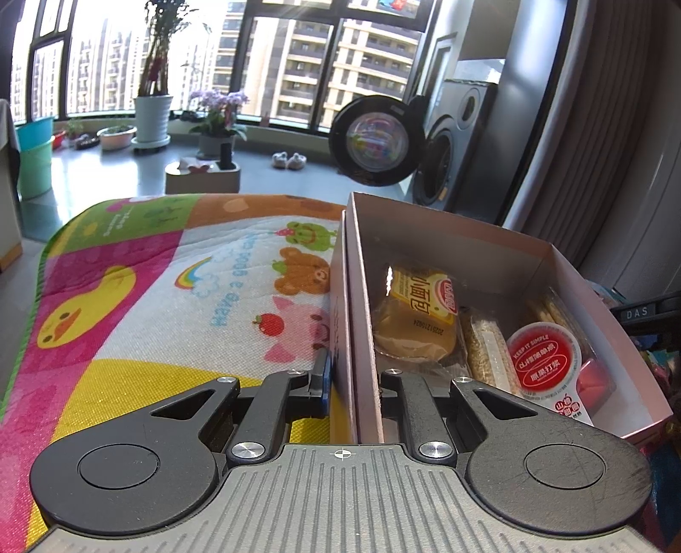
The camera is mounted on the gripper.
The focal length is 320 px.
[request] Less than 300 cm between the lens and the surface at (284, 91)?
(A) Yes
(B) No
[reply] A
[request] is the camera less than 20 cm away from the surface at (249, 429)
(A) Yes
(B) No
[reply] A
[request] What's the depth to the surface at (571, 192)?
(A) 66.5 cm
(B) 134.1 cm
[reply] A
[request] Length of the straight line joining the surface at (249, 429) and the surface at (599, 225)?
(A) 13.1 cm
(B) 25.9 cm
(C) 51.3 cm
(D) 101.7 cm
[reply] D
